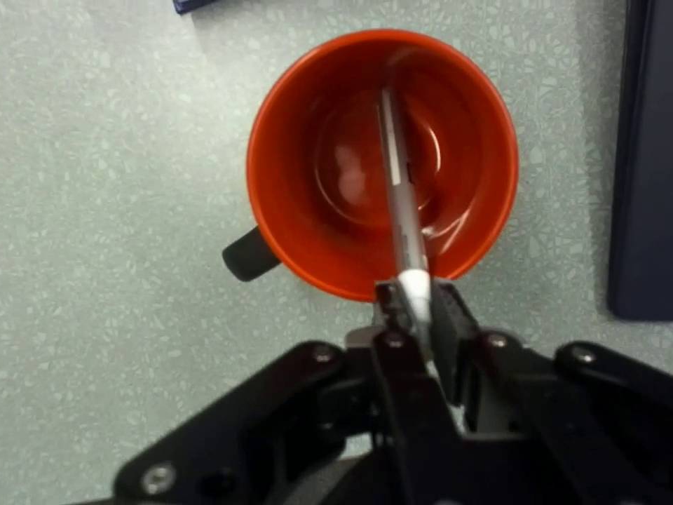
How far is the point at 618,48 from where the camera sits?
0.231m

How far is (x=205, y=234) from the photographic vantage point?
267 mm

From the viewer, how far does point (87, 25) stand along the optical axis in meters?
0.247

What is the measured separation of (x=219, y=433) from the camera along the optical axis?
0.094 metres

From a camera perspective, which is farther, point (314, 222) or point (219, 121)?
point (219, 121)

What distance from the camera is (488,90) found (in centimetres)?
15.8

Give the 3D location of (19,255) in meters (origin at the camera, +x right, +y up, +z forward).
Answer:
(-0.175, -0.002, 0.278)

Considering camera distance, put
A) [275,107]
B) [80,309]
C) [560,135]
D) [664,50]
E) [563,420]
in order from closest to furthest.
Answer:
[563,420] → [275,107] → [664,50] → [560,135] → [80,309]

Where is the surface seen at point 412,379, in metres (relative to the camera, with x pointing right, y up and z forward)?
(0.015, -0.026, 0.105)

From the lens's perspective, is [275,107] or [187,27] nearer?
[275,107]

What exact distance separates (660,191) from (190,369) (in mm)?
249

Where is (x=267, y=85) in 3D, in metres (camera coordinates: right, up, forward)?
(-0.033, 0.081, 0.247)

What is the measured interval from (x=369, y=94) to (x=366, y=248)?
0.068m

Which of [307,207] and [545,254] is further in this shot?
[545,254]

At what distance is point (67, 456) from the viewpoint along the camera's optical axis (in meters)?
0.305

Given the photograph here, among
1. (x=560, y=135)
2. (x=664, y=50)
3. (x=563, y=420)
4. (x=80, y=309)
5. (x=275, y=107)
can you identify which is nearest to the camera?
(x=563, y=420)

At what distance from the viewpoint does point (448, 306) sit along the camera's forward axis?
0.150m

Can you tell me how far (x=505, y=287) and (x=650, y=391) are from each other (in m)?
0.154

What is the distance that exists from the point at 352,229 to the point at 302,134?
5.2 centimetres

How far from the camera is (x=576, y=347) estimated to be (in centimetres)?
12.4

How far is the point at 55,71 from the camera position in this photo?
0.254m

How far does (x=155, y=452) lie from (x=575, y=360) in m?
0.092

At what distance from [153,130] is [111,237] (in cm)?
6.2
